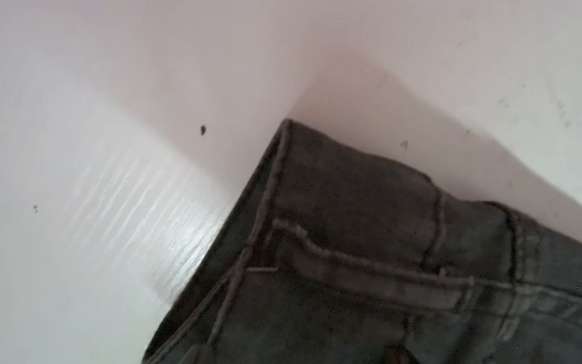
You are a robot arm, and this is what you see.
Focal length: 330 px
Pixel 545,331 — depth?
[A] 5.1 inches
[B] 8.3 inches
[A] 5.1 inches
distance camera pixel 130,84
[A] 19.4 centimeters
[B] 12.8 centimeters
[B] 12.8 centimeters
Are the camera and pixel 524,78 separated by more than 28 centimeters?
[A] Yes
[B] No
[B] No
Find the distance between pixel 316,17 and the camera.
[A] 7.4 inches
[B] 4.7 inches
[B] 4.7 inches
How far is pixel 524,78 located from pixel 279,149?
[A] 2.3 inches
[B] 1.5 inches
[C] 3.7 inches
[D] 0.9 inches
[C] 3.7 inches
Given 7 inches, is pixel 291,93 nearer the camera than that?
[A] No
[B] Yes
[B] Yes
